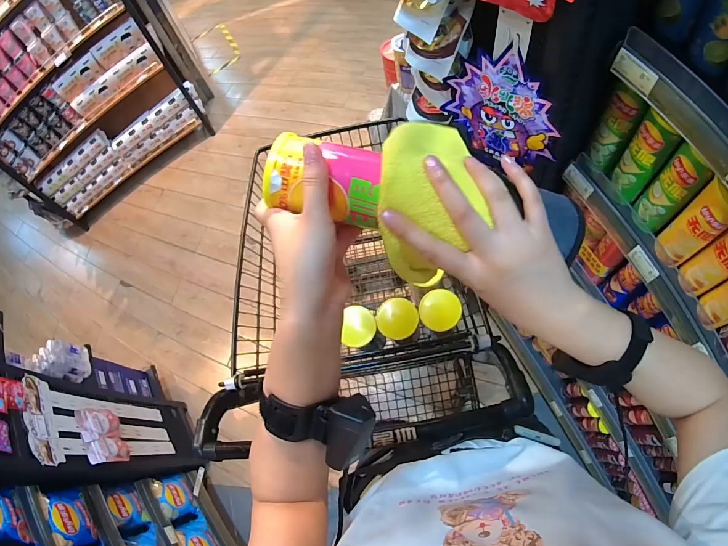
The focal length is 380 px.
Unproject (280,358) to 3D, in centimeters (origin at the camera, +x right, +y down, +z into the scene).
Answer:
(-6.4, 6.5, 28.0)

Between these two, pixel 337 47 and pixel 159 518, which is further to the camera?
pixel 337 47

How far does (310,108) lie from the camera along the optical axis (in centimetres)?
193.5

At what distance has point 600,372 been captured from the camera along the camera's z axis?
28.6cm

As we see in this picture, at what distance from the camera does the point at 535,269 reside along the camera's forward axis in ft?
0.89

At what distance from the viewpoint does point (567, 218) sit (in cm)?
28.6

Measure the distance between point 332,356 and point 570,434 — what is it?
121.2cm

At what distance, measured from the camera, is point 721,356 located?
0.41m

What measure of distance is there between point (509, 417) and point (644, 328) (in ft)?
0.73

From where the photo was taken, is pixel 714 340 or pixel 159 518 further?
pixel 159 518

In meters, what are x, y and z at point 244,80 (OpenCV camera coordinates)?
(-0.786, -1.233, 2.129)

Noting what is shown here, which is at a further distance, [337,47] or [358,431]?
[337,47]

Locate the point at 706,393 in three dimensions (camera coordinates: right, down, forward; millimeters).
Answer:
(311, 114, 225)

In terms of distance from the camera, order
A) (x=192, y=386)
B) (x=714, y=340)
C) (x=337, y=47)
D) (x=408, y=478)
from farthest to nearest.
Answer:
(x=337, y=47)
(x=192, y=386)
(x=714, y=340)
(x=408, y=478)

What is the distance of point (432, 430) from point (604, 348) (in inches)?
10.60

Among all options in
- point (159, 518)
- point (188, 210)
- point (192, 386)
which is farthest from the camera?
point (188, 210)

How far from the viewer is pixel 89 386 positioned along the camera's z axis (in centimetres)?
101.2

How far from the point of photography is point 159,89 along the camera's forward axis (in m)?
1.87

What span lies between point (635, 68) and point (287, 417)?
551 millimetres

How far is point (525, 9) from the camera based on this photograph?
1.061 ft

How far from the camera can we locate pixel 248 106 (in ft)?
6.55

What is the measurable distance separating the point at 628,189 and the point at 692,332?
271 millimetres

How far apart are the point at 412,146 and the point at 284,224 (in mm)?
123
